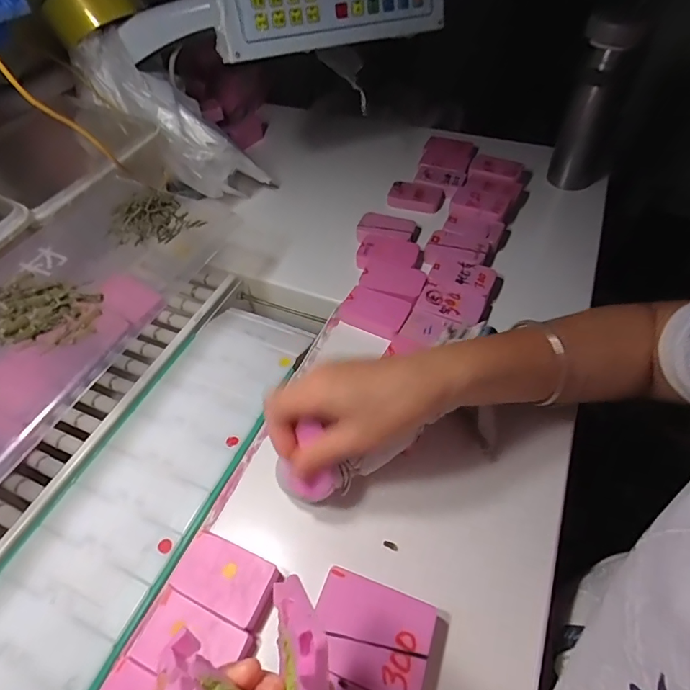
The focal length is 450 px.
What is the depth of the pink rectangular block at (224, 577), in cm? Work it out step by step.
Edges: (182, 555), (271, 604)
Actual size ~ 7.4 cm
Size in pixels = sqrt((271 - 182)**2 + (604 - 555)**2) = 102 px
Distance from the camera = focal length * actual size / size in pixels = 450 * 7.4 / 102 = 32.6 cm
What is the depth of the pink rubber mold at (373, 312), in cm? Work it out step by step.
Edges: (343, 300), (404, 323)
Actual size ~ 7.1 cm
Size in pixels = sqrt((404 - 343)**2 + (323 - 300)**2) = 65 px
Distance from the camera = focal length * actual size / size in pixels = 450 * 7.1 / 65 = 49.2 cm
